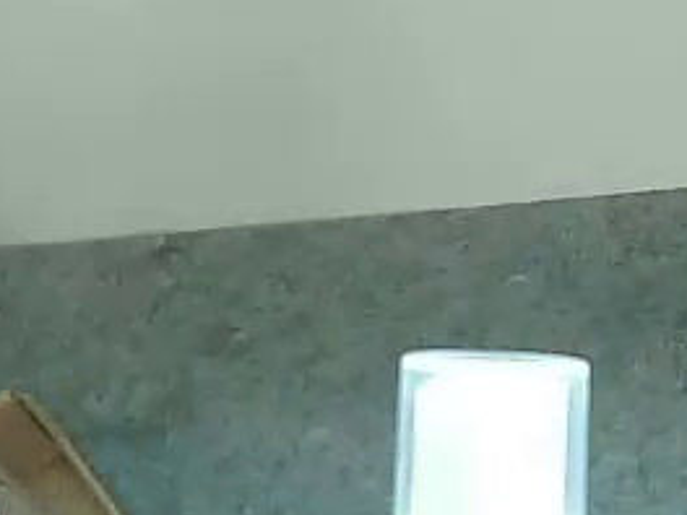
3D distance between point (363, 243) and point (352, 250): 0.6 cm
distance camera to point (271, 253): 55.3 cm
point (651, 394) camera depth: 44.3 cm
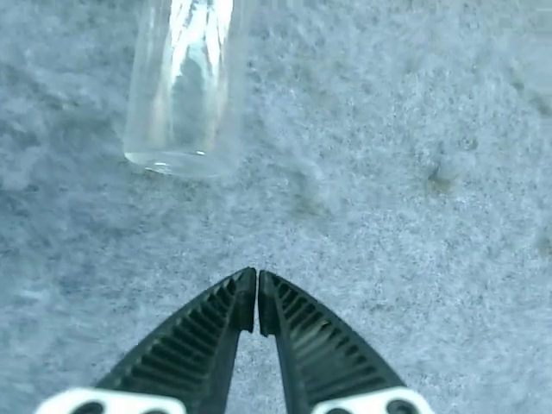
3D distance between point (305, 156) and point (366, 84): 5.5 cm
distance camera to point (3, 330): 13.8 cm
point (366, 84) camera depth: 20.7 cm
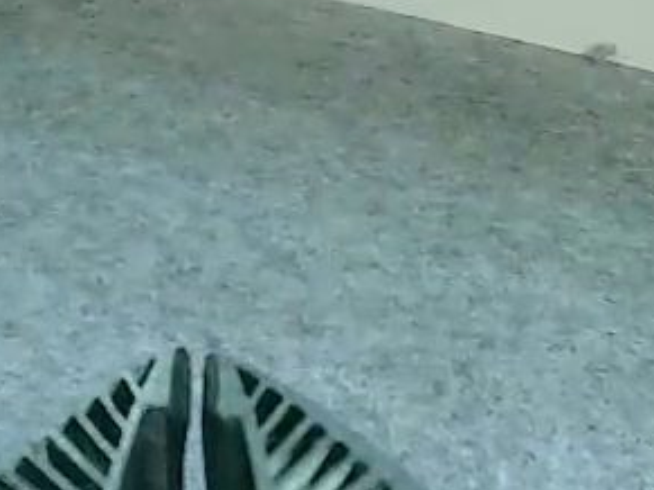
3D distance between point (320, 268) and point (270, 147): 6.6 cm
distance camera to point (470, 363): 29.6 cm
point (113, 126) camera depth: 36.2 cm
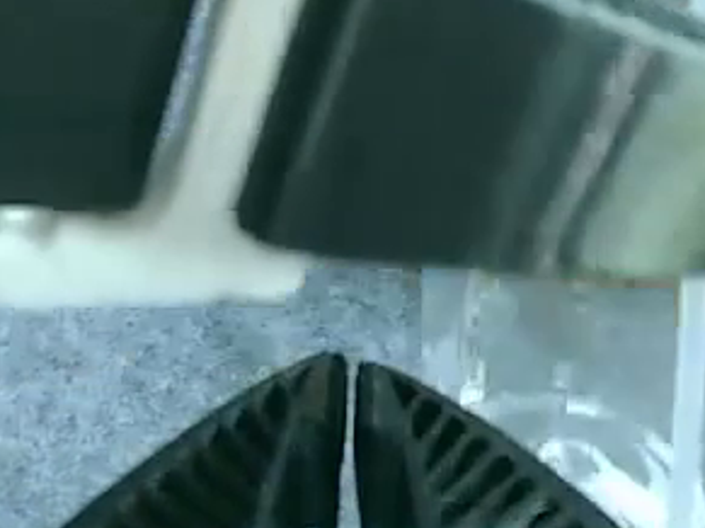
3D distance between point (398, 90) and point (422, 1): 0.6 cm
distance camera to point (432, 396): 11.9 cm
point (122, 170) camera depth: 7.1 cm
